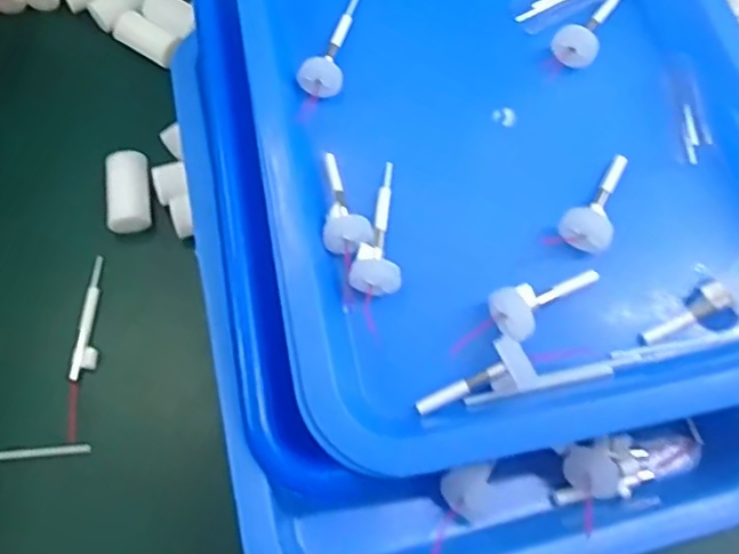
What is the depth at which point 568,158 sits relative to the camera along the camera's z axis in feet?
1.077

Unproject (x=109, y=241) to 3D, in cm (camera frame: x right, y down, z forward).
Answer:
(-13.4, -2.1, 36.0)

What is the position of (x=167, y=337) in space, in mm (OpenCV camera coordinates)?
(-100, 26, 355)

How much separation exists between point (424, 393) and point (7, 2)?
34.5cm

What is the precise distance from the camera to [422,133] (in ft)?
1.089

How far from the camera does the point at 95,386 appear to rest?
1.116 ft

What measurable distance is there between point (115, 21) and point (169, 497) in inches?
10.37

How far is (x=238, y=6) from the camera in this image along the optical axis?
32.5cm

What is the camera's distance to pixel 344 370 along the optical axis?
0.294m

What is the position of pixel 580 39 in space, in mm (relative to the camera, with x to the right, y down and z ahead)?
(100, -115, 327)

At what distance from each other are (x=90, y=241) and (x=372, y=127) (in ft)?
0.510

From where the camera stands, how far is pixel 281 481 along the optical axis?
0.277m

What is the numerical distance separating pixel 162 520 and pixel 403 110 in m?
0.212

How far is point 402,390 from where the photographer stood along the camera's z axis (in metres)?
0.296

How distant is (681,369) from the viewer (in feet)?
0.969

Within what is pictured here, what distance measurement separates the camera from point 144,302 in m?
0.358
